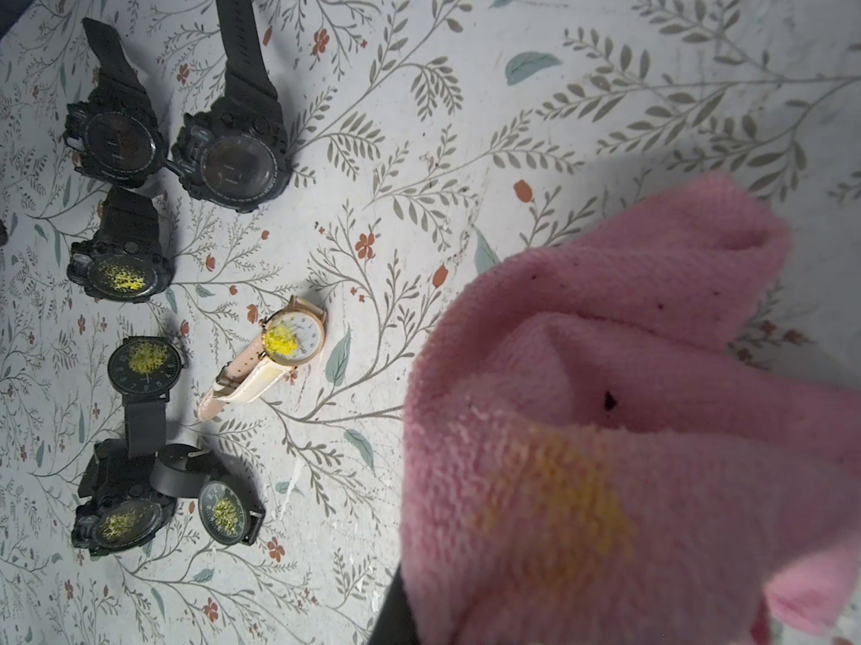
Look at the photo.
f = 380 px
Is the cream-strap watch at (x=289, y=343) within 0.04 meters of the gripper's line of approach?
no

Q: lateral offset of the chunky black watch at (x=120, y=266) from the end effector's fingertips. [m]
left: 0.229 meters

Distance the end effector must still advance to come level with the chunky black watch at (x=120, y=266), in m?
~0.191 meters

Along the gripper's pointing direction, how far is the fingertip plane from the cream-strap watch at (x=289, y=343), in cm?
~11.5 centimeters

